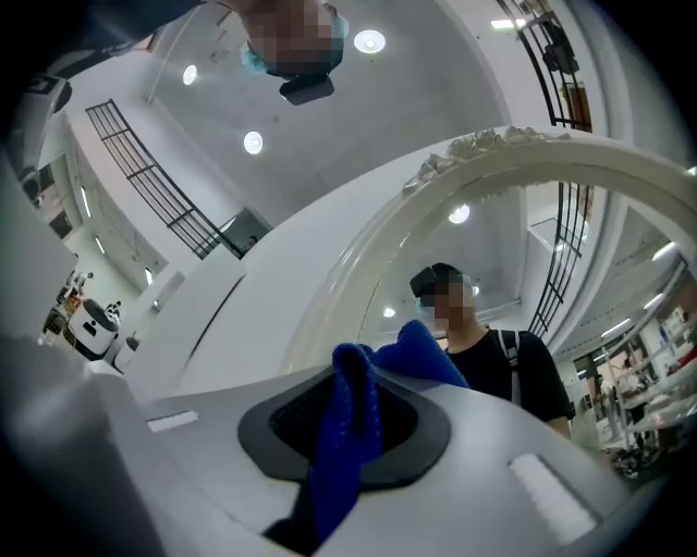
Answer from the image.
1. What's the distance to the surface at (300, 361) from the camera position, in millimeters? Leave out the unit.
117
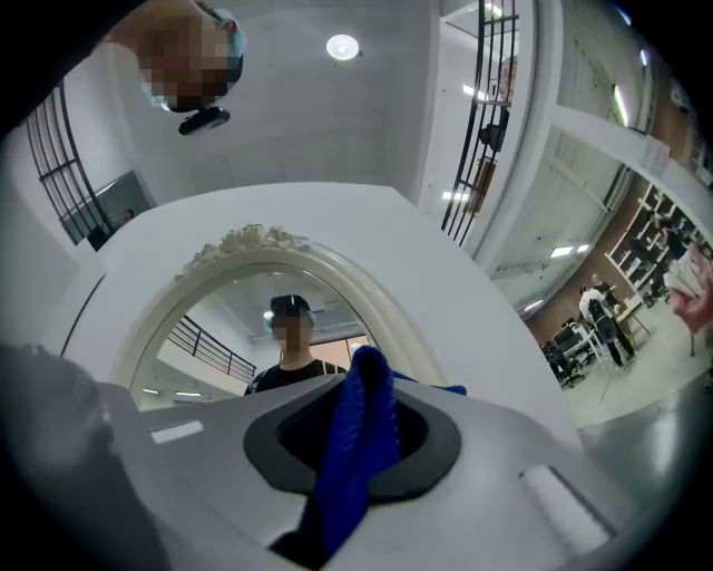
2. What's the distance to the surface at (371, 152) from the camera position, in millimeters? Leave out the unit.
3073
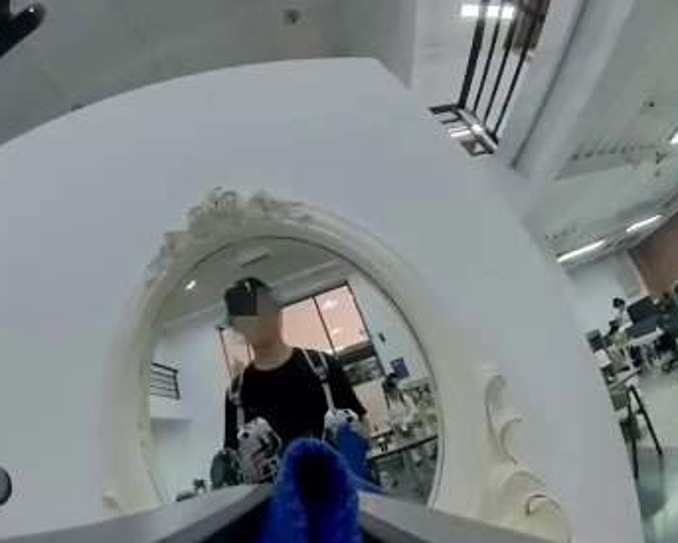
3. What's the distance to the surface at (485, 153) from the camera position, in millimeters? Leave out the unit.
2954
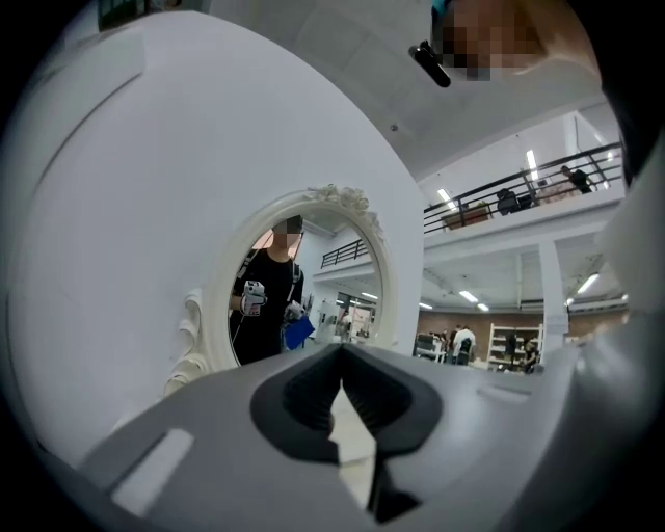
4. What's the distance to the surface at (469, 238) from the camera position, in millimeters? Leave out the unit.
2032
